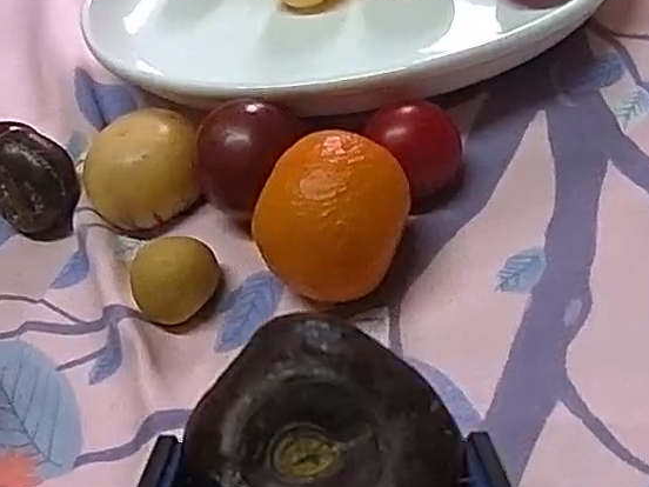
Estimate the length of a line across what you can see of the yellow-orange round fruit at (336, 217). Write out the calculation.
True size ≈ 4.0 cm
Opposite edges: (261, 190), (399, 241)
Apparent size = √((399 - 261)² + (241 - 190)²) = 147 px
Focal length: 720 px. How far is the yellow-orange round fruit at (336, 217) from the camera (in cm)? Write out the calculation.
Distance from the camera = focal length × true size / apparent size = 720 × 4.0 / 147 = 19.6 cm
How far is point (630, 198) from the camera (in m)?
0.21
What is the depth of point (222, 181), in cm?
21.8
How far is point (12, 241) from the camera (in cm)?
26.5
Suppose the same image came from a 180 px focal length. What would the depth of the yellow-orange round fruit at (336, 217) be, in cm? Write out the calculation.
Distance from the camera = focal length × true size / apparent size = 180 × 4.0 / 147 = 4.9 cm
